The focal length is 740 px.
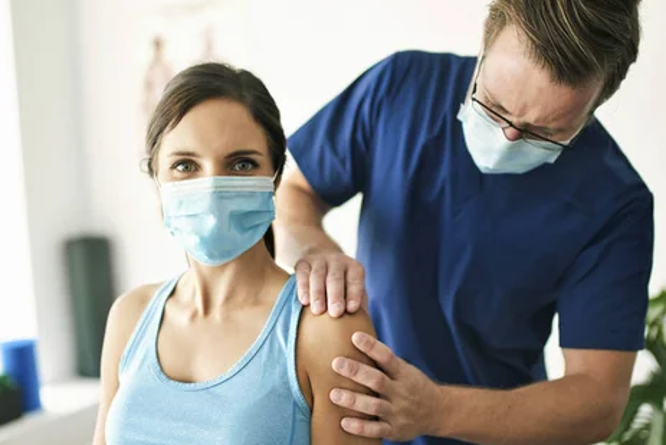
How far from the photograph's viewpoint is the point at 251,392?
1.12m

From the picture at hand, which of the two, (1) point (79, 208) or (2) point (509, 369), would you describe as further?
(1) point (79, 208)

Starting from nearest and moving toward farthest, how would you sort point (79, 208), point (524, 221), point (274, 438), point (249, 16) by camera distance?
point (274, 438) → point (524, 221) → point (249, 16) → point (79, 208)

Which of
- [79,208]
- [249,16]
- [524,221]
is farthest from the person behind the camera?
[79,208]

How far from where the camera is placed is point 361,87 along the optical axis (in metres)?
1.51

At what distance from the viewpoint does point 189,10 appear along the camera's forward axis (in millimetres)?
2805

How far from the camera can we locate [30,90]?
2.92 meters

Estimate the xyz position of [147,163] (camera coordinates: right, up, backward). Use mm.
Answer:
(-325, 103, -1290)

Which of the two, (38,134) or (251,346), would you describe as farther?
(38,134)

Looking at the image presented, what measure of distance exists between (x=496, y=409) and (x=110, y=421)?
64 centimetres

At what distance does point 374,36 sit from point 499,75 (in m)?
1.35

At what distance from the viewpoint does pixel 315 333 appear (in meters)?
1.15

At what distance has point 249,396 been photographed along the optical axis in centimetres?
112

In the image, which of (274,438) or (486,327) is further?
(486,327)

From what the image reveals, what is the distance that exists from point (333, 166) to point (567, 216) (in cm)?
47

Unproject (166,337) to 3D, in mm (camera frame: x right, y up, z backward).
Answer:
(-286, -198, -1264)

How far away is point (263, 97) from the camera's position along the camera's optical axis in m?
1.25

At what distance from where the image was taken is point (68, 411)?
2755 mm

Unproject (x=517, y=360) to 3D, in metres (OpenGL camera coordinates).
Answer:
(0.37, -0.27, -1.47)

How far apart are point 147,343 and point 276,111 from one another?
0.46 meters

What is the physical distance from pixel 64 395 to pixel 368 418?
7.07ft

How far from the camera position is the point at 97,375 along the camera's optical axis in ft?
10.1

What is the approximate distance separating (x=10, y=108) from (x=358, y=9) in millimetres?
1415
